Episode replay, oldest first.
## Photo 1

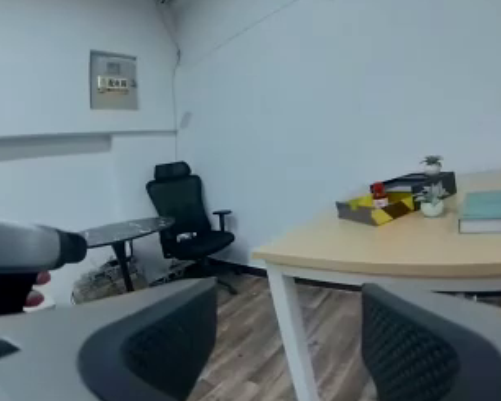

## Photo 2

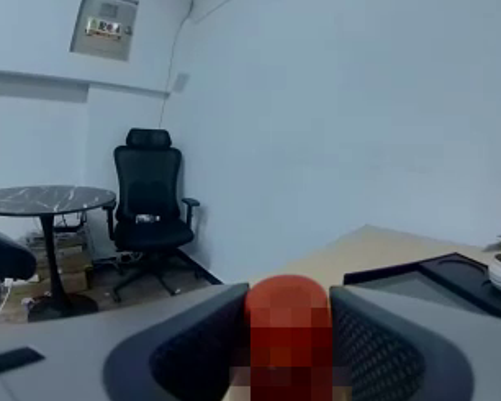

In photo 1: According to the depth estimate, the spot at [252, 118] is 1.92m from the camera.
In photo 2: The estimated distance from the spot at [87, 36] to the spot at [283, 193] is 1.95m.
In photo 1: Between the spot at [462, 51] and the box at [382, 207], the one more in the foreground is the box at [382, 207].
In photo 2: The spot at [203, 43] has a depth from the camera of 1.74m.
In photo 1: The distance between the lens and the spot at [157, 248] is 2.36m.
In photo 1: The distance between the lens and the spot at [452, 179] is 0.72m.
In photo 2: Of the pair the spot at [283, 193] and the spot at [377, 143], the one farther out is the spot at [283, 193].
